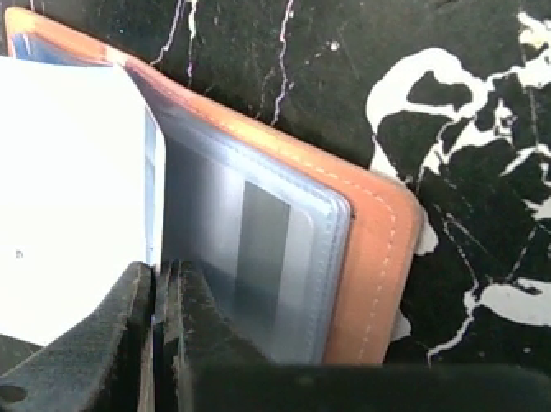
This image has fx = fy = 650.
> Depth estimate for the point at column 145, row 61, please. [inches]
Approx. 6.3 inches
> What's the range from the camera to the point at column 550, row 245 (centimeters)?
Approx. 10.0 centimeters
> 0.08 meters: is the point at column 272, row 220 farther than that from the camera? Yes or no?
Yes
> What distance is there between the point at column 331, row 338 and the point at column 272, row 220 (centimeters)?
Approx. 2.7 centimeters
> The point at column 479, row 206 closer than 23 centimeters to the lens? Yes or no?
Yes
